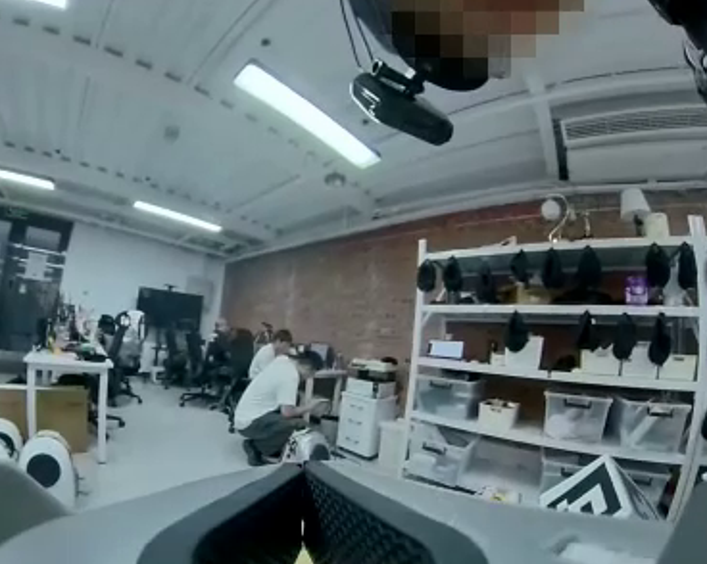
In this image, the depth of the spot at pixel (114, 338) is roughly 2.07 m.
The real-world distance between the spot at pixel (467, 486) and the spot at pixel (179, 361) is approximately 4.37 m.
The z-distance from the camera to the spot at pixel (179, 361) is 4.08 m.
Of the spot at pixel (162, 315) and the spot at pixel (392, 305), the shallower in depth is the spot at pixel (392, 305).
